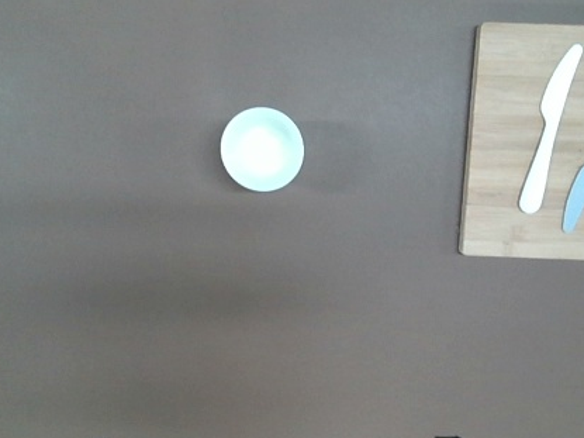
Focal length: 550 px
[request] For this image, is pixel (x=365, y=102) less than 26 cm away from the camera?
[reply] Nope.
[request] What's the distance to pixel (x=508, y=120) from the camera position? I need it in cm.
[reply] ~55.5 cm.
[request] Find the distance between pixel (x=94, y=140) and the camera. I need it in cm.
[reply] ~59.3 cm.
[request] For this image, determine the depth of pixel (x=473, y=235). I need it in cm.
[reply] ~57.4 cm.
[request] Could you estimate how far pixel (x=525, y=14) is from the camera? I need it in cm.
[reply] ~55.4 cm.
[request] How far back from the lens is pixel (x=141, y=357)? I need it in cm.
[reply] ~62.1 cm.
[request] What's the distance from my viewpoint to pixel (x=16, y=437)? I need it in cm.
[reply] ~64.1 cm.
